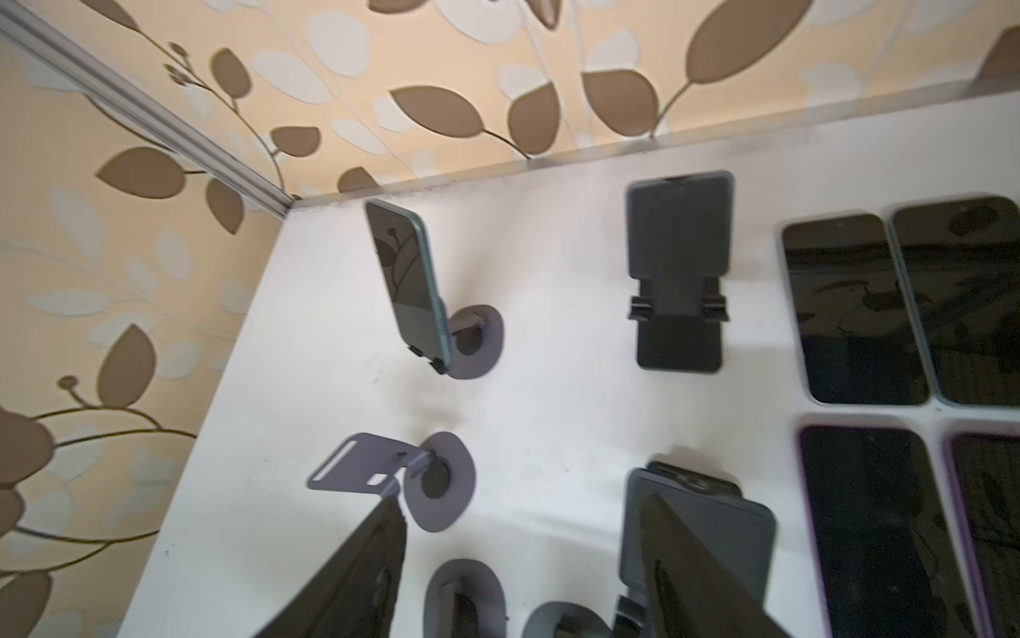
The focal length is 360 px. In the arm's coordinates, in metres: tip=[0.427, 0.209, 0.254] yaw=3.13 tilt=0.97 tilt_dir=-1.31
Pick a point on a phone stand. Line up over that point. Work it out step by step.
Phone stand: pixel (678, 209)
Spot straight below the gripper: (626, 499)
Error right in the picture ~ 0.070 m
Error up in the picture ~ 0.169 m
Picture right, in the arm's axes = (cos(yaw), sin(yaw)) = (cos(3.13), sin(3.13)) = (-1.000, 0.012)
Picture up, in the arm's axes = (-sin(yaw), cos(yaw)) = (-0.012, -1.000)
Move = error right * picture right + error up * picture up = 0.070 * (-1.000, 0.012) + 0.169 * (-0.012, -1.000) = (-0.072, -0.168) m
New position = tip + move = (0.427, 0.209) + (-0.072, -0.168) = (0.355, 0.041) m
Distance to move = sqrt((-0.072)**2 + (-0.168)**2) = 0.183 m
Lined up already (within 0.02 m)? 0.183 >= 0.02, so no
